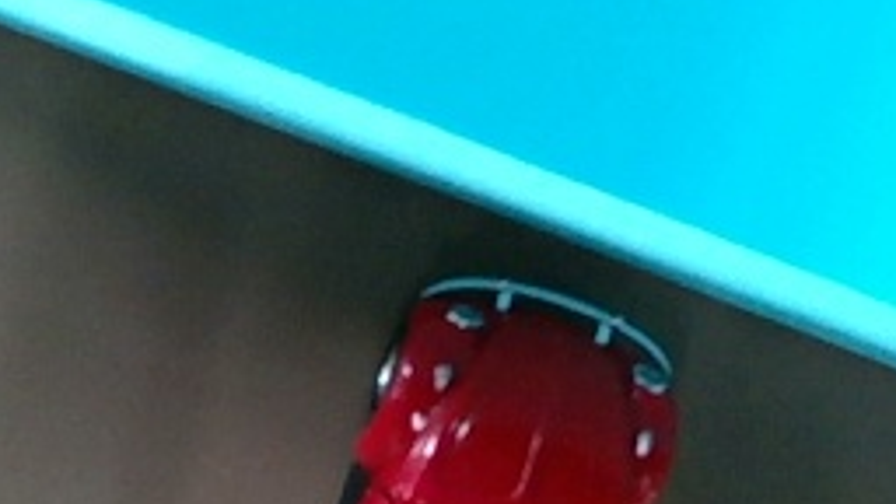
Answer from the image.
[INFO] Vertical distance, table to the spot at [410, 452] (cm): 1.8
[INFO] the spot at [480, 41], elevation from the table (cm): 0.0
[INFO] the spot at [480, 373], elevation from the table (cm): 1.6
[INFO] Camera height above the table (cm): 22.6
